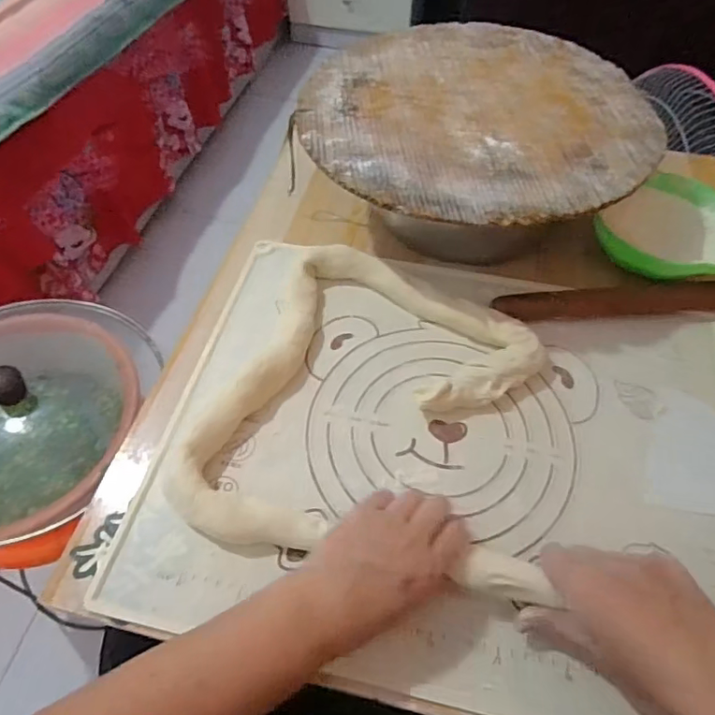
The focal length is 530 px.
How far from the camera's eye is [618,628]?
1.046 ft

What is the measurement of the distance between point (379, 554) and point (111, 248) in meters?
1.156

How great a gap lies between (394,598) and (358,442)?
15.4 cm

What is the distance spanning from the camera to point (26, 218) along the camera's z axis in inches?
37.73

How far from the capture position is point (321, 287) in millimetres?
572

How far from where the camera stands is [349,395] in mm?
494

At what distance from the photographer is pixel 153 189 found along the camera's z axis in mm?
1314

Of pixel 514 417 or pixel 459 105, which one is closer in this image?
pixel 514 417

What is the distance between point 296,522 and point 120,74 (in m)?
1.126

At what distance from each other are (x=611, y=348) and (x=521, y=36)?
395 mm

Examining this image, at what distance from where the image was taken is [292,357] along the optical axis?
49.1 cm

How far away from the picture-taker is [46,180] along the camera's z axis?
0.985 meters

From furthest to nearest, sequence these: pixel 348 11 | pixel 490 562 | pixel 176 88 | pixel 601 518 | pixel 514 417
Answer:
pixel 348 11 > pixel 176 88 > pixel 514 417 > pixel 601 518 > pixel 490 562

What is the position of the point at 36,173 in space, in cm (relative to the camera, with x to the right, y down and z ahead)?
(-58.5, -33.6, 96.5)

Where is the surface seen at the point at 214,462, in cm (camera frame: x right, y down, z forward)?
(-12.2, 9.0, 45.1)

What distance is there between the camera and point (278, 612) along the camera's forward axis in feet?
1.057

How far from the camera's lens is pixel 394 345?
52.8cm

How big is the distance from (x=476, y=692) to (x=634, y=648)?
110mm

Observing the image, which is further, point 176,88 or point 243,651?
point 176,88

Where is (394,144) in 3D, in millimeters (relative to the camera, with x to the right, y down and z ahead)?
(35, -203, 504)

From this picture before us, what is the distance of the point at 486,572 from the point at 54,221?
1020 mm

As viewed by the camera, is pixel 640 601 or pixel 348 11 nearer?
pixel 640 601

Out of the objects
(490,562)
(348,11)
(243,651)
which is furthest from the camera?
(348,11)
